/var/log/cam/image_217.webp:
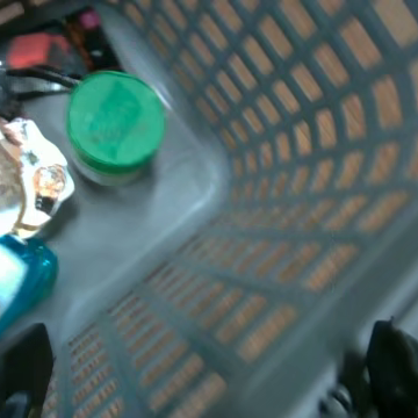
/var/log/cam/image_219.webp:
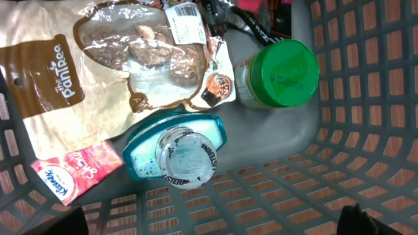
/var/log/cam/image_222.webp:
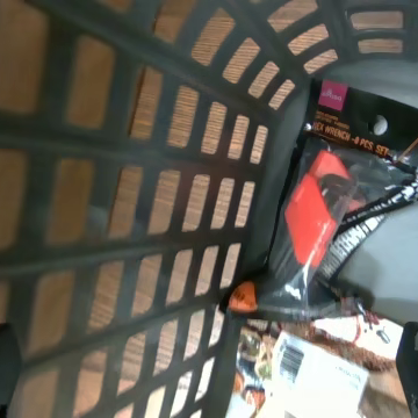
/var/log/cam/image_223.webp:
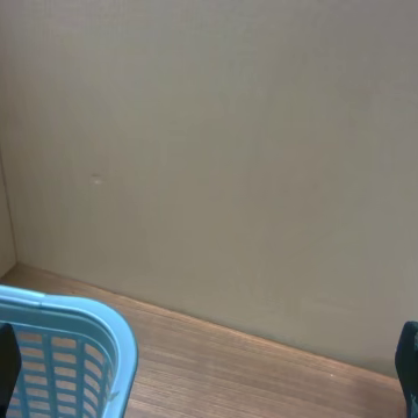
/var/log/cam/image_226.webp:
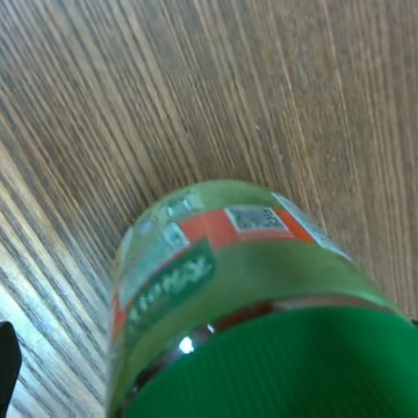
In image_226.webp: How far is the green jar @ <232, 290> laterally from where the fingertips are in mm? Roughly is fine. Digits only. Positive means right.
+5
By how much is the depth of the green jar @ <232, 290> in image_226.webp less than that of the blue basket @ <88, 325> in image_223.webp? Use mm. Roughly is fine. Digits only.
300
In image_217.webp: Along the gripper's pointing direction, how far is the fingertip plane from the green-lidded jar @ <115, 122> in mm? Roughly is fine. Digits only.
179
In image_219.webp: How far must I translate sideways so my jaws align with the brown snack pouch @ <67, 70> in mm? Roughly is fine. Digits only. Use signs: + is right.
-139
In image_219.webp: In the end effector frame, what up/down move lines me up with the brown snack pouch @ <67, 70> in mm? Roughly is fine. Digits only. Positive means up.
+21
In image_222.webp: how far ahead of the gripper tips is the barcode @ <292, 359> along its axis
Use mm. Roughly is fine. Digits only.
80
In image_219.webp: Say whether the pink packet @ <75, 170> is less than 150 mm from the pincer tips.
No
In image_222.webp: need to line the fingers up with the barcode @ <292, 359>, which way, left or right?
right
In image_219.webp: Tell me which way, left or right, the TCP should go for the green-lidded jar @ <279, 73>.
right
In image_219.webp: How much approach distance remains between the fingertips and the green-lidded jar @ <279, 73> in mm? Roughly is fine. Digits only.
172
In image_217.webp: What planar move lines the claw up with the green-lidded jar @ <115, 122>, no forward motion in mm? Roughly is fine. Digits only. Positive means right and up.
[-63, +14]
